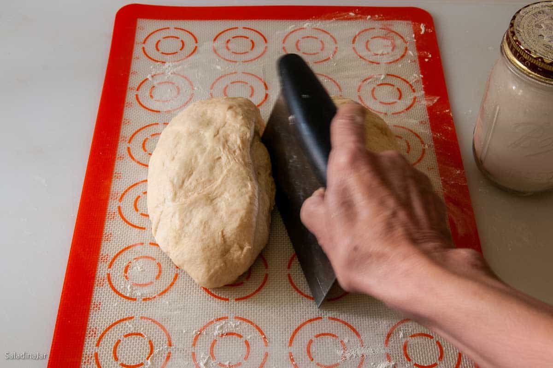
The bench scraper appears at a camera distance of 19.9 inches.
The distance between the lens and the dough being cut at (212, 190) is 20.0 inches.
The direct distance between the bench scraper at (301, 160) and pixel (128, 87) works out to 7.6 inches.
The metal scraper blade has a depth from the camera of 20.6 inches.
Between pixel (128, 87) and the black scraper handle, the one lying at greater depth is pixel (128, 87).
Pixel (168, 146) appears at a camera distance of 20.9 inches.
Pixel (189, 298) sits 20.4 inches from the camera.
